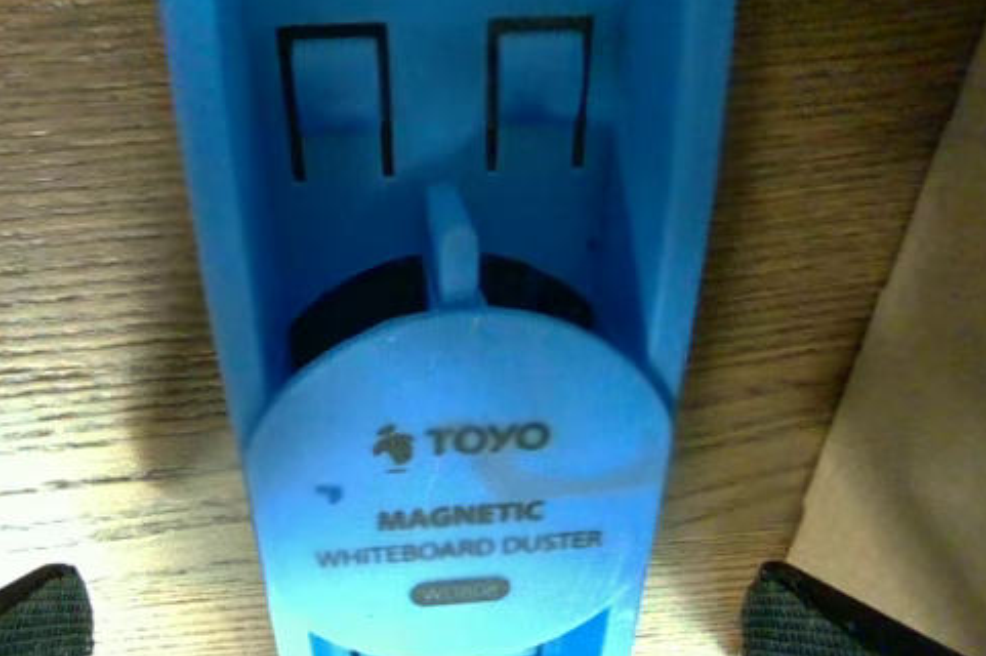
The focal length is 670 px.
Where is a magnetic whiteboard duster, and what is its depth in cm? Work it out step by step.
Pixel: (464, 462)
Edge pixels: (220, 358), (683, 358)
Span in the image = 683 - 220 = 463 px
Physical span ≈ 5.3 cm
Distance from the camera = focal length · physical span / span in the image = 670 · 5.3 / 463 = 7.7 cm
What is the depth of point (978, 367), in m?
0.087
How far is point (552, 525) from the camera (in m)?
0.084
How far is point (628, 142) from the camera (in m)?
0.079
